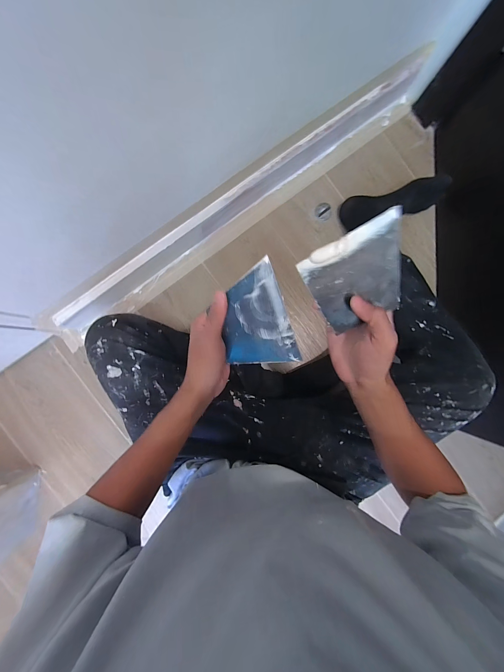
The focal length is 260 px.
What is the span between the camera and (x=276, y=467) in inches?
17.63

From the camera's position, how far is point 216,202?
0.589 meters

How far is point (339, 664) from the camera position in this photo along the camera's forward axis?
16.0 cm

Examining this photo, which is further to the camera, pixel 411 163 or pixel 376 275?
pixel 411 163

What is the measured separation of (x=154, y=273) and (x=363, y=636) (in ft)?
2.203

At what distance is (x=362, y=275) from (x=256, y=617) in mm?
316

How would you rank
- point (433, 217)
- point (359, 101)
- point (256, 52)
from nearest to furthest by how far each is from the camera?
point (256, 52)
point (359, 101)
point (433, 217)

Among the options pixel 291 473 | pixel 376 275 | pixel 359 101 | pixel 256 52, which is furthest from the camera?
pixel 359 101

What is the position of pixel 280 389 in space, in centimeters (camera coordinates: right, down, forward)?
(6.2, 11.6, 57.3)

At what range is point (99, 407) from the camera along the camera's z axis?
0.635m

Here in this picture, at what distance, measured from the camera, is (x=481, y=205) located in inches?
24.38

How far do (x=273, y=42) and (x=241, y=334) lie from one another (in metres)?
0.565

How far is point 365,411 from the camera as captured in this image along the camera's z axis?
1.159ft

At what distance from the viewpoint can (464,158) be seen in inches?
24.76

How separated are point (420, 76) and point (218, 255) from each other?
2.045 ft

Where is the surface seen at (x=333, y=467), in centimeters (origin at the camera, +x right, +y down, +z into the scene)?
(15.0, 24.4, 48.7)

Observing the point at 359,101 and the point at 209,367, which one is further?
the point at 359,101

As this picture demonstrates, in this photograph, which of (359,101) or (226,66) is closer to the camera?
(226,66)

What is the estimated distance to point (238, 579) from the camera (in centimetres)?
22.8

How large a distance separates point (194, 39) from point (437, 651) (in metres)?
0.837

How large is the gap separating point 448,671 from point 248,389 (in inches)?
16.84

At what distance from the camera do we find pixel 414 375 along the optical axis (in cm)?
49.3

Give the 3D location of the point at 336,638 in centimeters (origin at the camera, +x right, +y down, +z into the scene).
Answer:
(5.7, 20.2, 17.6)
